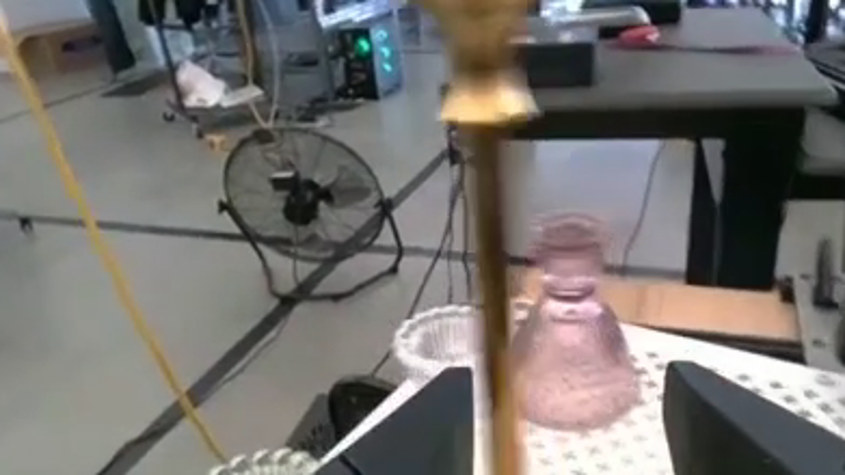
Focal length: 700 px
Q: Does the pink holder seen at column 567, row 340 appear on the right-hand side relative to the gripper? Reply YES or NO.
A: YES.
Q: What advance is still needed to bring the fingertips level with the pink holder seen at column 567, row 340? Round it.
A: The pink holder seen at column 567, row 340: 8in.
